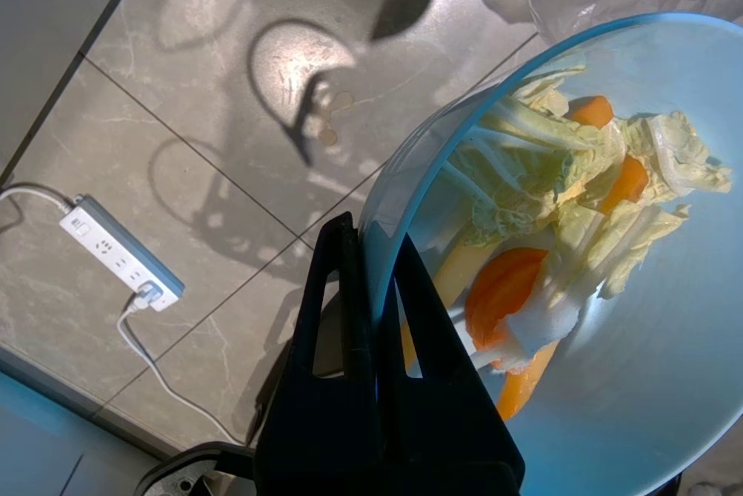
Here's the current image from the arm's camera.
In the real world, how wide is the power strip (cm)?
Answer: 6
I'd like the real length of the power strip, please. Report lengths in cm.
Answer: 21
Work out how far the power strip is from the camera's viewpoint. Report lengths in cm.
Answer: 72
